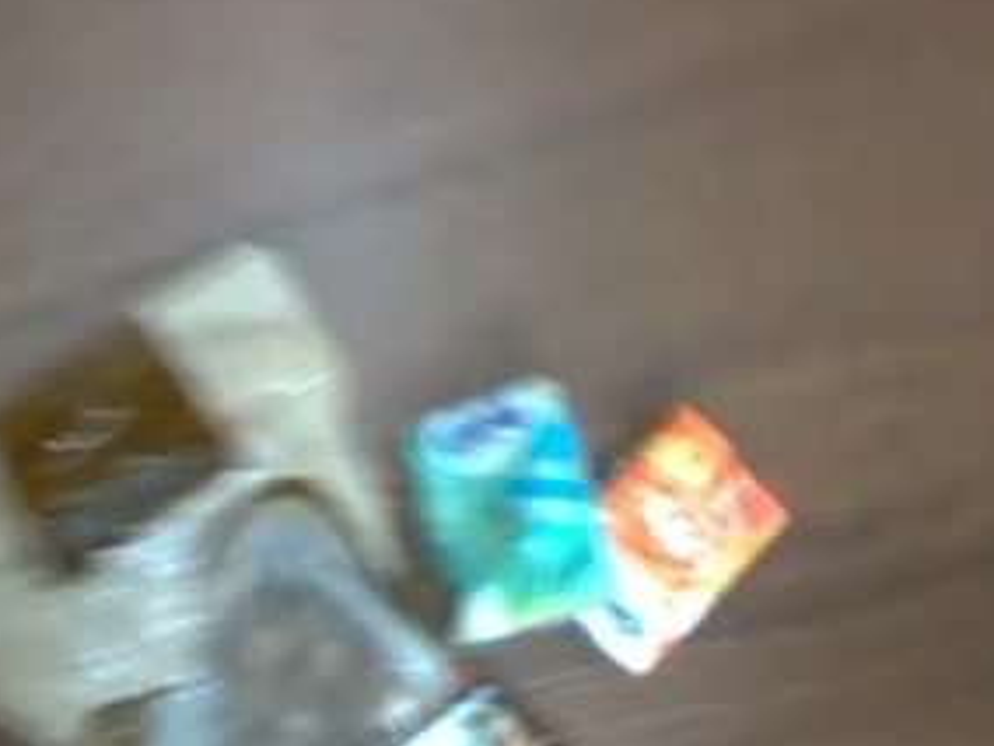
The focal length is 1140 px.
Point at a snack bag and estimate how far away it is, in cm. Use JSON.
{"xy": [694, 516], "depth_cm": 38.5}
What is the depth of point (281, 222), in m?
0.386
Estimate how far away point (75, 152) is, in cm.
37.5
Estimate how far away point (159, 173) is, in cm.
38.0
